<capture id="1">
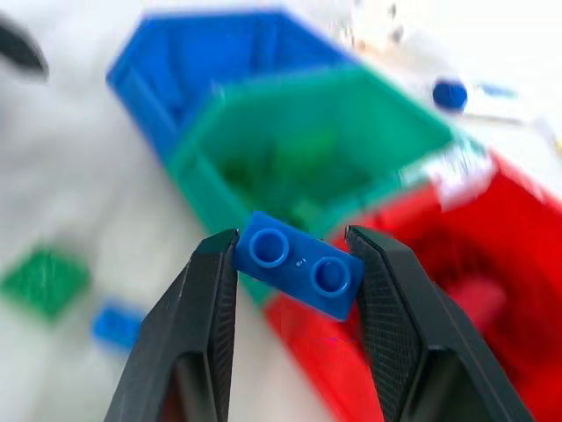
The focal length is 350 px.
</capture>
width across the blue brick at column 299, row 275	15 mm
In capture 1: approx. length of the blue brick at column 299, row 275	33 mm
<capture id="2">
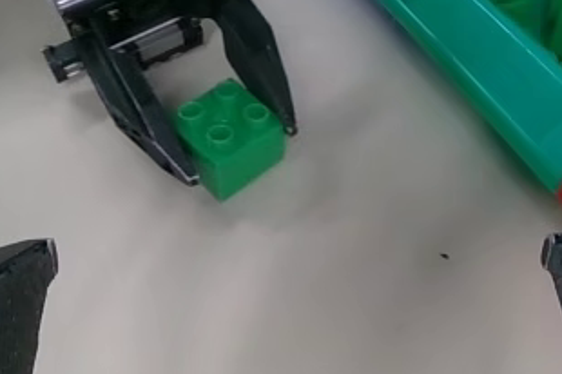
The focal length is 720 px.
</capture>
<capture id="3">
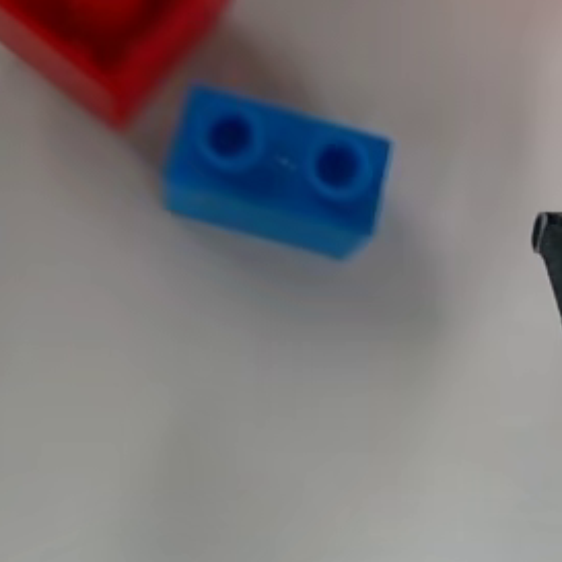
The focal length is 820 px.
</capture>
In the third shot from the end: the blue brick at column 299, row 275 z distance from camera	87 mm
